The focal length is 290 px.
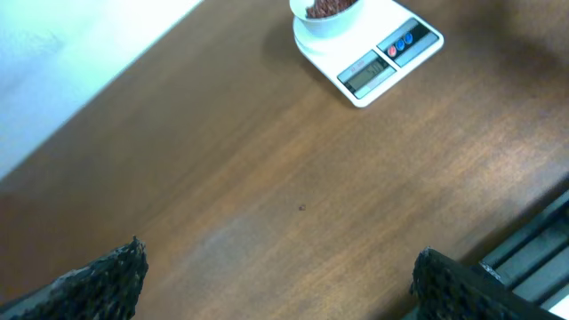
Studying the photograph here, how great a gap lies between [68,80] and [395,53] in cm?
68.7

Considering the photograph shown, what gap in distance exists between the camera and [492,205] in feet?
1.034

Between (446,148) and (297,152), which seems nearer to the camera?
(446,148)

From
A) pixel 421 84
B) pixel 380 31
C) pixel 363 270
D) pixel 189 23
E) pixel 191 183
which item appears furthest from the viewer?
pixel 189 23

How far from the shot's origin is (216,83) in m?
0.547

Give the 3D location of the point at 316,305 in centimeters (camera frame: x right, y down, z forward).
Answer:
(3.6, 17.1, 34.0)

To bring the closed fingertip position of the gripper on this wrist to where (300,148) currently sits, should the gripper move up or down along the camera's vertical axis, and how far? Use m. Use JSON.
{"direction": "up", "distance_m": 0.052}

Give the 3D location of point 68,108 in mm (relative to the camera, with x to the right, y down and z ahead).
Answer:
(-518, -124, 684)

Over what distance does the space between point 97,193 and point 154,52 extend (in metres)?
0.339

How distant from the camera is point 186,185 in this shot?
47.8cm

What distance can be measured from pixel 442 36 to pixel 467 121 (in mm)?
144

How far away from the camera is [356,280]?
33.5 cm

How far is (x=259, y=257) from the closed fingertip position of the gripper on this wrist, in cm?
30.9

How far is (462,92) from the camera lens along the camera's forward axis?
14.71 inches

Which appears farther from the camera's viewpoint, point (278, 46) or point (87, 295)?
point (278, 46)

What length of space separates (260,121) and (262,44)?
170mm

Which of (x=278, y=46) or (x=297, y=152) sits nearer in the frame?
(x=297, y=152)

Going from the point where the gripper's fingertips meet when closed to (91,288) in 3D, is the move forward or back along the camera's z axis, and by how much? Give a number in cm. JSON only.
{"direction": "back", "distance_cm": 2.7}

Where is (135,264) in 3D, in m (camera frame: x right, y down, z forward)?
(-0.047, 0.032, 0.089)

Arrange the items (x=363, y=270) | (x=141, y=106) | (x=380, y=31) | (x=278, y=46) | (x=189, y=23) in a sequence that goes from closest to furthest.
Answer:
(x=363, y=270)
(x=380, y=31)
(x=278, y=46)
(x=141, y=106)
(x=189, y=23)

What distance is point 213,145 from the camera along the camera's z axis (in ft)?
1.607

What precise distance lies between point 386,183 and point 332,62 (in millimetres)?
200

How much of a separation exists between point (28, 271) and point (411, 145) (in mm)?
701

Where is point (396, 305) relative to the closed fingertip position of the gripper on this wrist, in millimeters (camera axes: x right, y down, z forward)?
(122, 124, 216)

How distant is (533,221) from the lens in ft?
0.921

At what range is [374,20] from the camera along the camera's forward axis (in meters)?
0.426

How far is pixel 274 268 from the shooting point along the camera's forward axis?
37.4 centimetres
